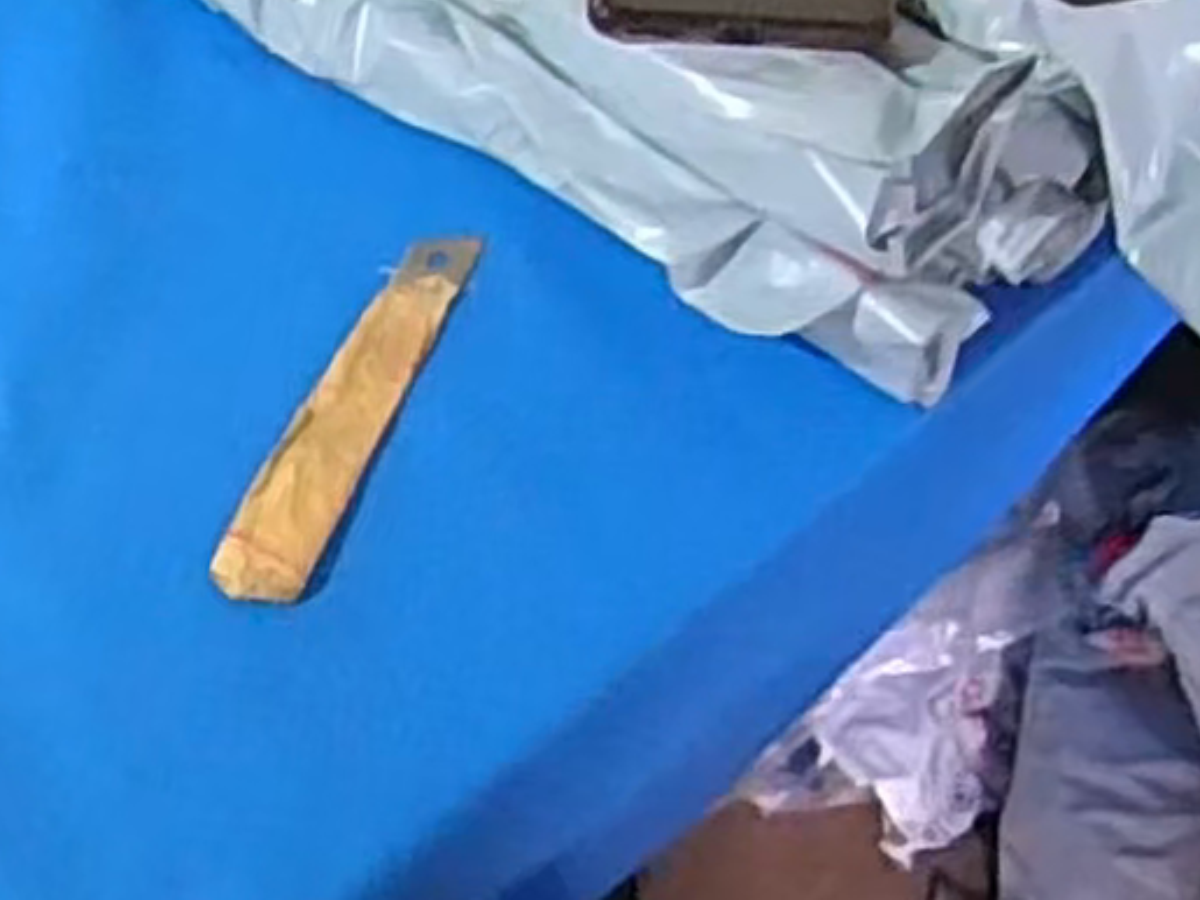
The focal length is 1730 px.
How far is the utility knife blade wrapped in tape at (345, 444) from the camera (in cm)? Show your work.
Edges: (440, 237), (243, 602)
Real span ≈ 10.6 cm
Span in the image = √((440 - 243)² + (602 - 237)²) = 415 px
Depth = focal length · real span / span in the image = 1730 · 10.6 / 415 = 44.2 cm
